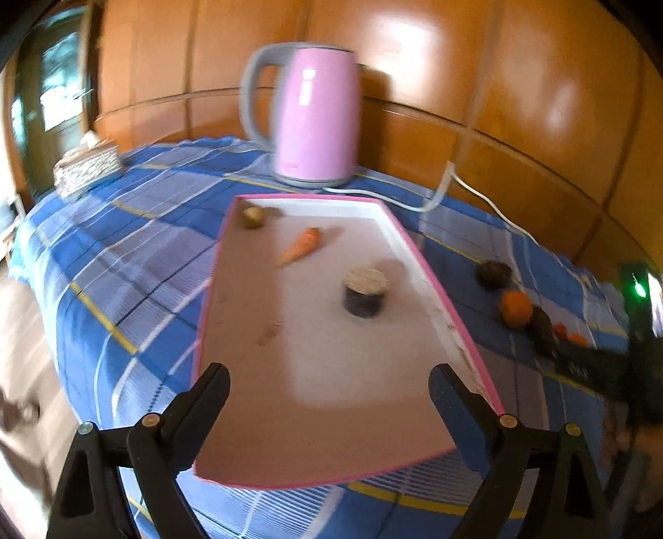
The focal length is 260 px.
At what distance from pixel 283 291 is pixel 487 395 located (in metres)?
0.181

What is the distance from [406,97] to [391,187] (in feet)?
0.659

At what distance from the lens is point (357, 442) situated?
0.434 ft

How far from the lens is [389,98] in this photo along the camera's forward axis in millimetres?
440

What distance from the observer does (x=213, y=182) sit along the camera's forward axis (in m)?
0.401

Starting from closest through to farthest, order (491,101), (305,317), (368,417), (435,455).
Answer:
(435,455) < (368,417) < (305,317) < (491,101)

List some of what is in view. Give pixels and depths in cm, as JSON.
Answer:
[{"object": "carrot", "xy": [300, 246], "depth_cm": 25.5}, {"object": "potato", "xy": [253, 216], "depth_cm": 28.0}, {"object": "pink tray", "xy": [433, 279], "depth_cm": 22.0}, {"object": "stub", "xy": [365, 291], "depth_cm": 19.7}]

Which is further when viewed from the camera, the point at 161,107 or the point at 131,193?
the point at 161,107

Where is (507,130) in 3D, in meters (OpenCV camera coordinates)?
(0.346, -0.283, 0.376)

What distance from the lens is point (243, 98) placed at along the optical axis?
31.1 cm

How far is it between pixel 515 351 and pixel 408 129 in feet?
1.472

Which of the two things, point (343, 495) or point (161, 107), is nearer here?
point (343, 495)

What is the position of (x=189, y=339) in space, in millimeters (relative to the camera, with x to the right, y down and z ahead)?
(-106, 50, 170)

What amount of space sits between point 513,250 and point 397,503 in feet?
1.414

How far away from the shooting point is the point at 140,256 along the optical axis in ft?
0.770

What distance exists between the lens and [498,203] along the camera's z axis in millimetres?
465

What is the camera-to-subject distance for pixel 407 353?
18.8cm

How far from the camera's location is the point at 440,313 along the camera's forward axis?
205 millimetres
